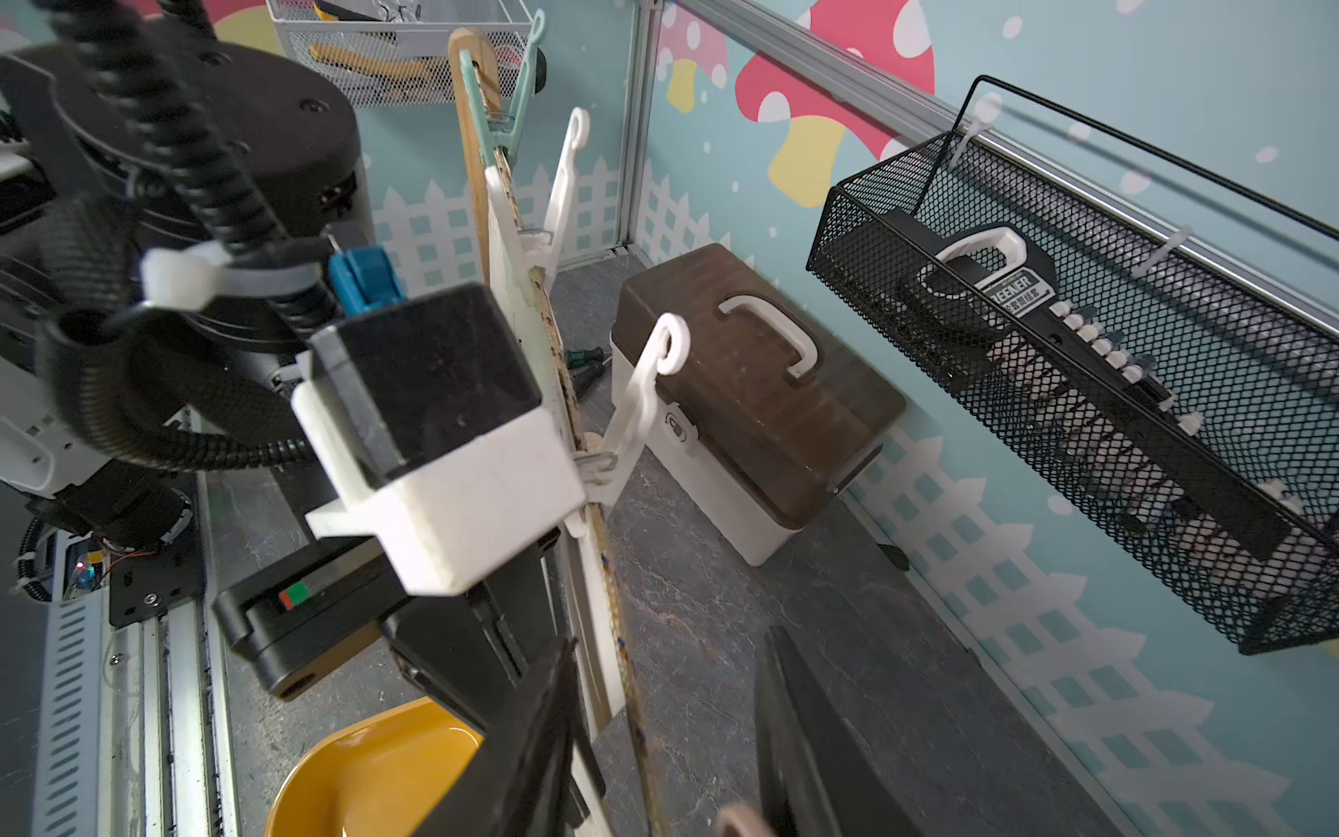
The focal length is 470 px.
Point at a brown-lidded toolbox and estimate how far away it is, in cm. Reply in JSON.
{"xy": [778, 411], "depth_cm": 47.0}
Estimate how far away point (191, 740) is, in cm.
42.1
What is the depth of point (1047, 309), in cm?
35.4
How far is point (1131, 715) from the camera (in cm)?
49.1
